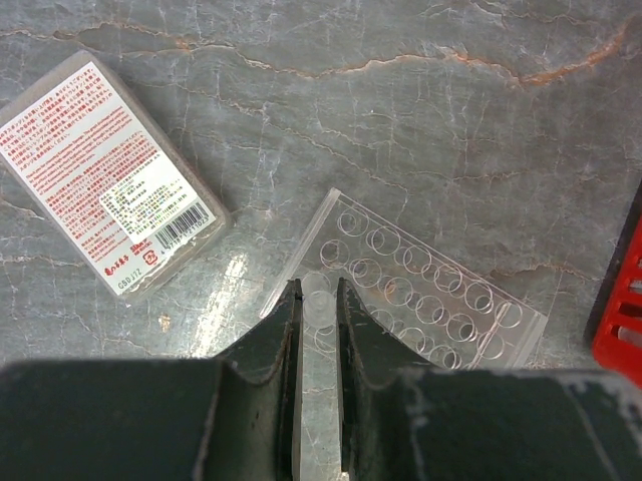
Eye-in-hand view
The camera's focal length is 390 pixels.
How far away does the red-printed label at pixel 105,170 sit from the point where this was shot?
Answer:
roughly 191 mm
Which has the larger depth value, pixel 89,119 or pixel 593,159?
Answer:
pixel 593,159
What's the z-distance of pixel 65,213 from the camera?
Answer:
roughly 190 mm
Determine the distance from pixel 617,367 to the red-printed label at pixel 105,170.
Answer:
roughly 286 mm
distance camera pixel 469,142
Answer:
roughly 235 mm
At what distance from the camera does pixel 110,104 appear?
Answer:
roughly 191 mm
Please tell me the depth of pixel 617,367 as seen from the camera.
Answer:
roughly 211 mm
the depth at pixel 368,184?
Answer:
roughly 230 mm
